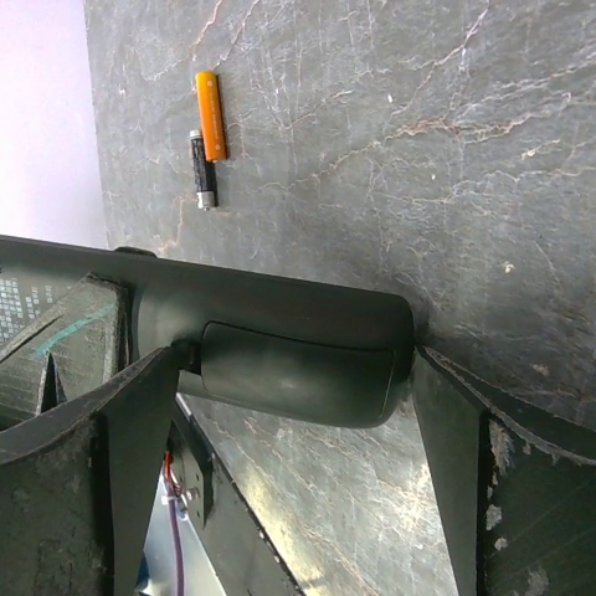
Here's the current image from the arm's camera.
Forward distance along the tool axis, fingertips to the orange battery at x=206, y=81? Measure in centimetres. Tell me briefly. Looks like 15.3 cm.
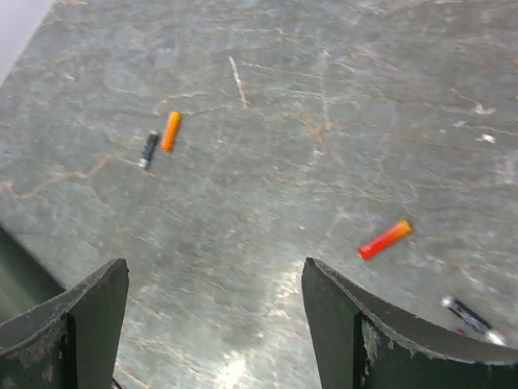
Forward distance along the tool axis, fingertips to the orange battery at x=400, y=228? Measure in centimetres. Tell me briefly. Looks like 10.6 cm.
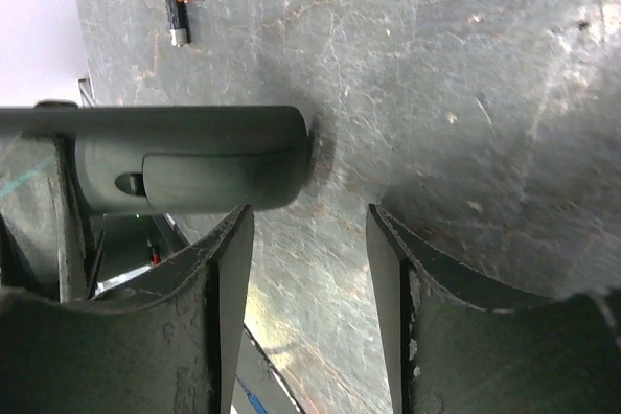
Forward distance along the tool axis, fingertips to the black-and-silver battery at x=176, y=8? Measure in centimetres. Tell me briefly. Looks like 14.0 cm.
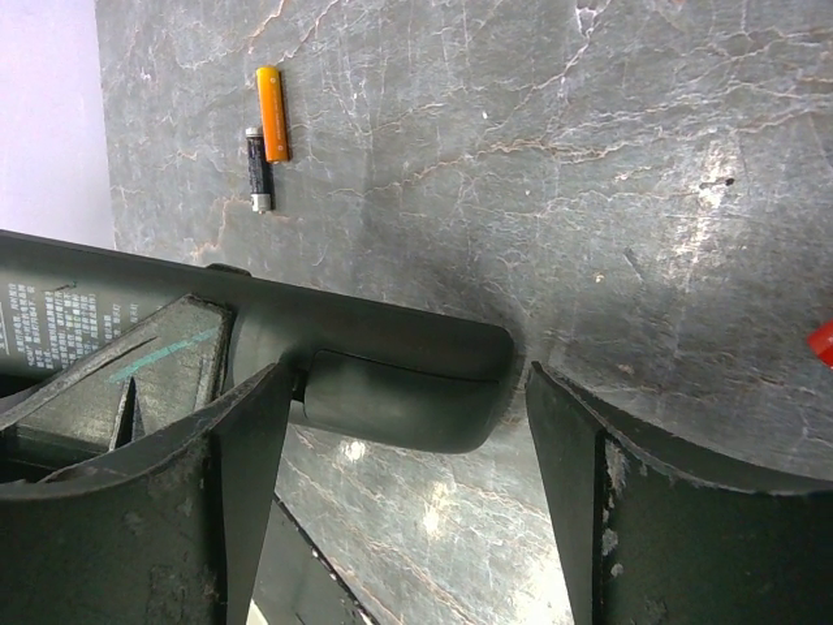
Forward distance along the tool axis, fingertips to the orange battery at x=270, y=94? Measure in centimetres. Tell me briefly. Looks like 15.1 cm.
